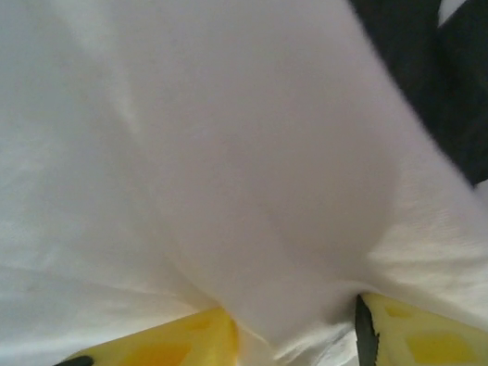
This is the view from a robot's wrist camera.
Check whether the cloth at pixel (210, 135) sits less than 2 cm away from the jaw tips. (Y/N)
N.
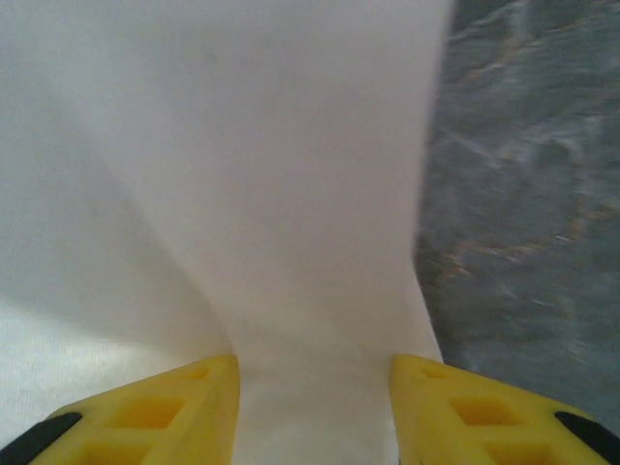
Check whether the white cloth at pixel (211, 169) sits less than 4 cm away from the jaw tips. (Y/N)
N.
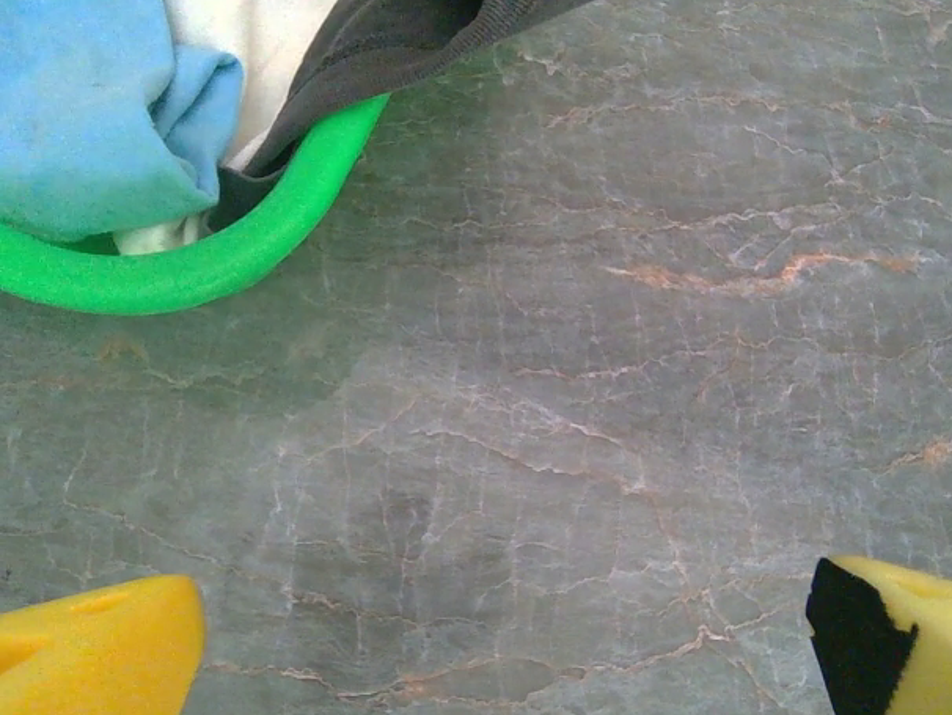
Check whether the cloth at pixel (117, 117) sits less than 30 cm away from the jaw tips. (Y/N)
Y.
